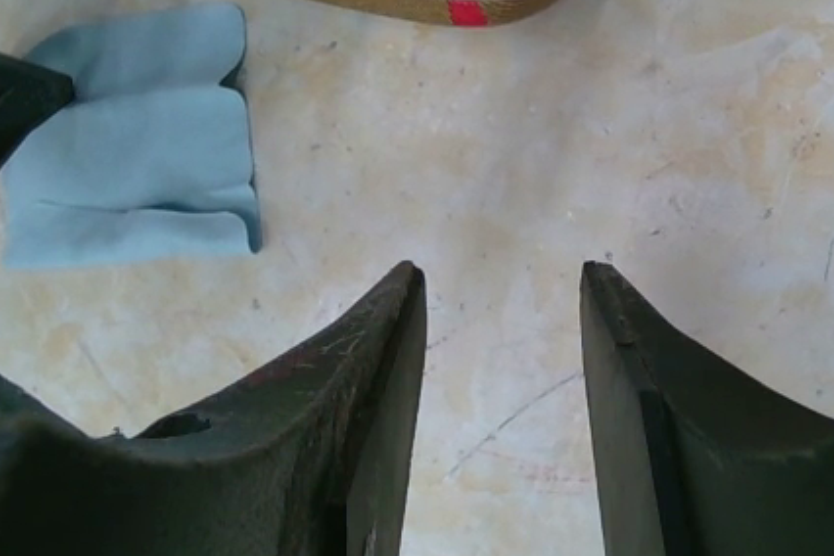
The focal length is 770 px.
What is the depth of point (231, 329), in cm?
29.4
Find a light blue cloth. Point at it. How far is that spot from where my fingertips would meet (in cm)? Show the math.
Where the fingertips would meet: pixel (507, 277), depth ≈ 14.9 cm
Light blue cloth: pixel (138, 175), depth ≈ 31.4 cm
Forward = object depth - fingertip depth = 31.4 - 14.9 = 16.5 cm
Right of the fingertips ≈ -15.6 cm
Down from the fingertips ≈ -1.9 cm
Total distance = sqrt(forward^2 + right^2 + down^2) = sqrt(16.5^2 + (-15.6)^2 + (-1.9)^2) = 22.8 cm
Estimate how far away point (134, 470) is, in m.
0.040
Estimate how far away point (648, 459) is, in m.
0.077
